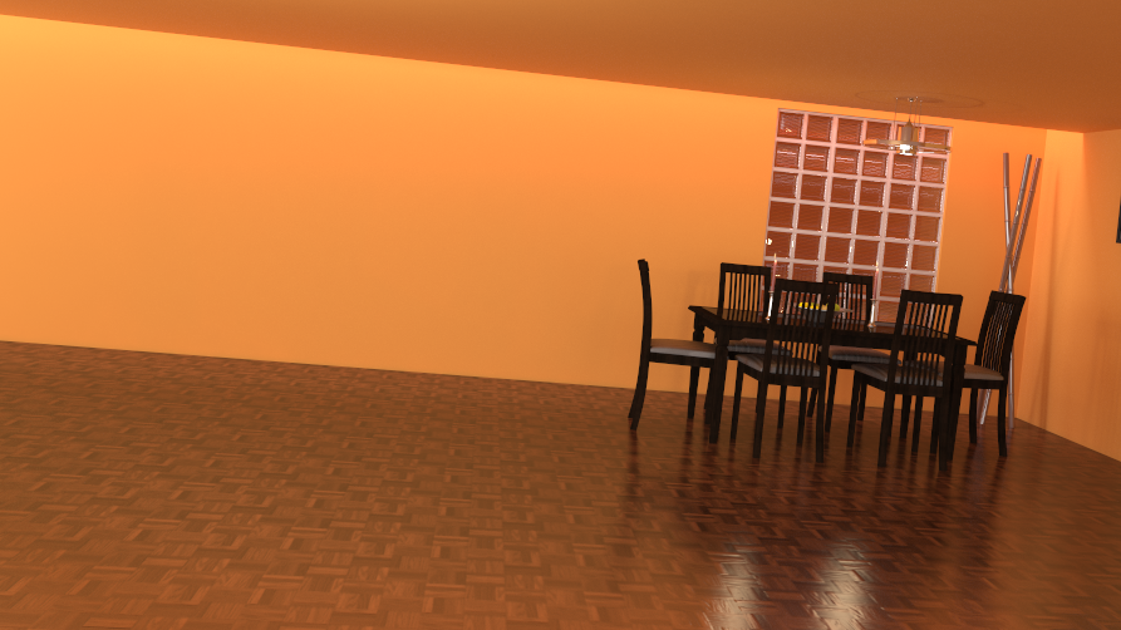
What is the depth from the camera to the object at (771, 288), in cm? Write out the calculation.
Edge pixels: (774, 256), (770, 314)
Real size parallel to the image plane ≈ 27.9 cm
Size in pixels = sqrt((774 - 770)^2 + (314 - 256)^2) = 58 px
Focal length ≈ 1110 px
Distance from the camera = focal length * real size / size in pixels = 1110 * 27.9 / 58 = 533.9 cm
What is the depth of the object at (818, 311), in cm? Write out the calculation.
Edge pixels: (785, 310), (856, 314)
Real size parallel to the image plane ≈ 35.4 cm
Size in pixels = sqrt((856 - 785)^2 + (314 - 310)^2) = 71 px
Distance from the camera = focal length * real size / size in pixels = 1110 * 35.4 / 71 = 553.4 cm
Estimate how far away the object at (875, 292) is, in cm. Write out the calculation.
Edge pixels: (876, 261), (871, 323)
Real size parallel to the image plane ≈ 31.3 cm
Size in pixels = sqrt((876 - 871)^2 + (323 - 261)^2) = 62 px
Distance from the camera = focal length * real size / size in pixels = 1110 * 31.3 / 62 = 560.4 cm
